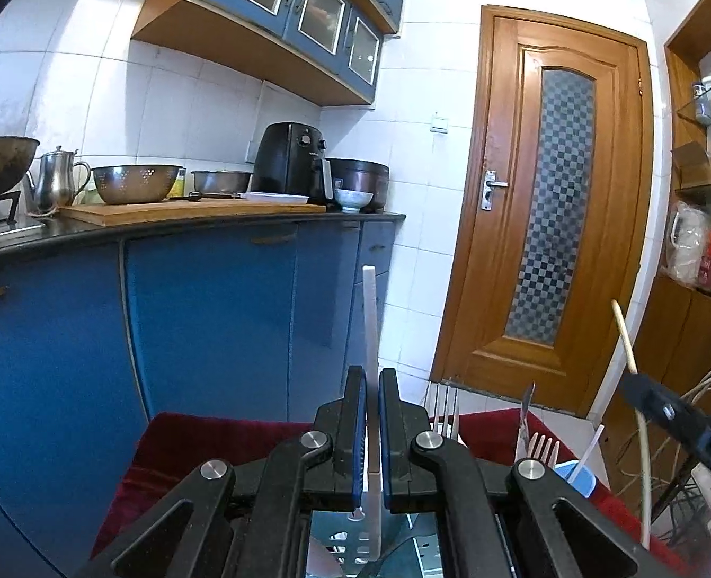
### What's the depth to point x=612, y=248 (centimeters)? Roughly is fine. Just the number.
110

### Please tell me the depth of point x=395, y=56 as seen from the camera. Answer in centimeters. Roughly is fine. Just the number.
133

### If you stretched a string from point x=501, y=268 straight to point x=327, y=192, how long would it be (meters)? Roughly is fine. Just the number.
0.83

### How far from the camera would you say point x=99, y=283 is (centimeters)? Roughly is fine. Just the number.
37

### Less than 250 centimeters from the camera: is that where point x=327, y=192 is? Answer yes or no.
yes

